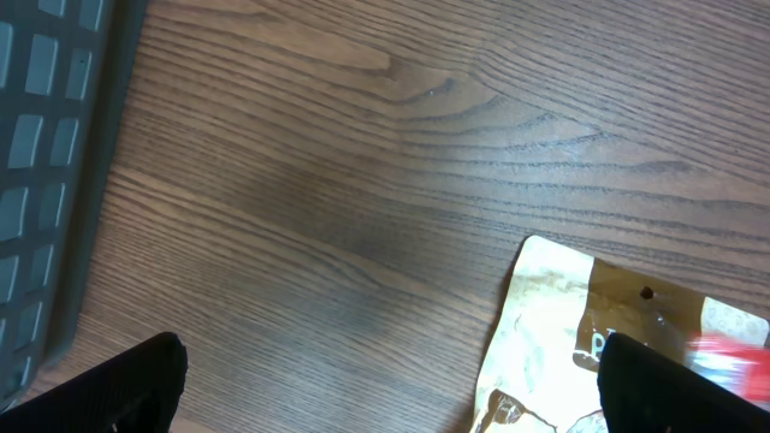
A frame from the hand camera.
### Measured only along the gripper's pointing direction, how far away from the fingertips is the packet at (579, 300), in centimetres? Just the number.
12.7

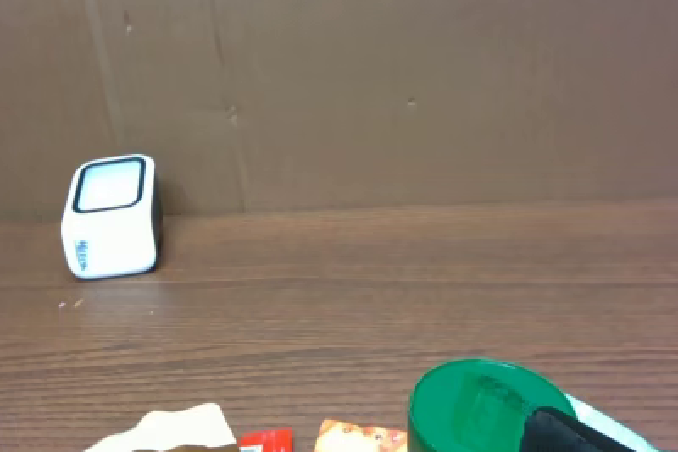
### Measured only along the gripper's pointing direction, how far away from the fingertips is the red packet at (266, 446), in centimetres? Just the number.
16.7

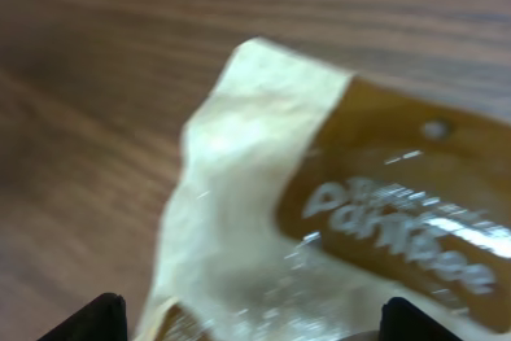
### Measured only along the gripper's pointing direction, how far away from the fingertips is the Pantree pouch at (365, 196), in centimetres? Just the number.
4.1

